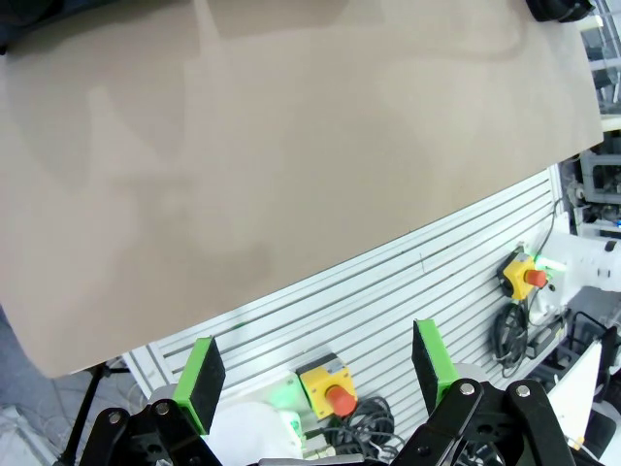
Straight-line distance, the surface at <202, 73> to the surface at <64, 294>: 0.273 m.
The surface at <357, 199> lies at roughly 0.410 m from the camera.
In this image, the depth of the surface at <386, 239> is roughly 0.433 m.
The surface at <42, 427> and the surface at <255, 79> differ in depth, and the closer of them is the surface at <255, 79>.
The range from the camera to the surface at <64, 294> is 0.299 m.
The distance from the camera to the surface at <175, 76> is 0.314 m.
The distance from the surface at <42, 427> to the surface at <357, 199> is 1.636 m.
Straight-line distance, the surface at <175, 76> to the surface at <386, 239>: 0.310 m.
